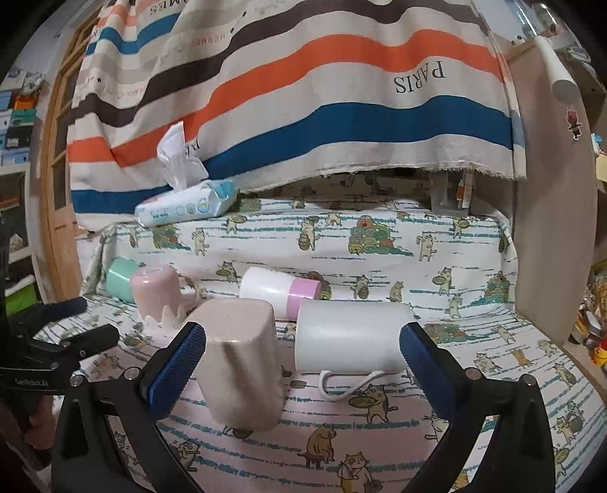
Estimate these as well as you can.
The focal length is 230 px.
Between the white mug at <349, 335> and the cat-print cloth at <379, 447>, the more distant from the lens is the white mug.
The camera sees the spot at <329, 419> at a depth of 6.7 inches.
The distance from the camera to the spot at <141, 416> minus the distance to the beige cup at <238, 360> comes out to -3.6 inches.
